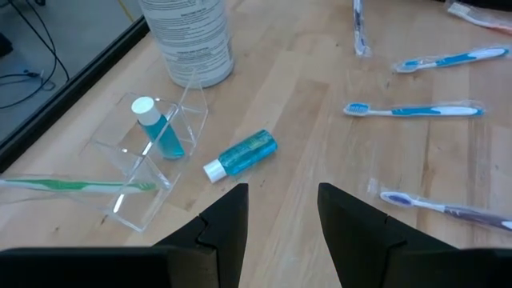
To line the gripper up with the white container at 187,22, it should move 9.4 centimetres left and 8.9 centimetres up.
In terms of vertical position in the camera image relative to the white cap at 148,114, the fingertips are further down.
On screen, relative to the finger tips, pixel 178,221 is lower.
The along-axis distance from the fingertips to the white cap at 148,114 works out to 14.8 centimetres.
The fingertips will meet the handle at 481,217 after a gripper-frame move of 22.2 centimetres right, 10.5 centimetres down and 13.0 centimetres forward.
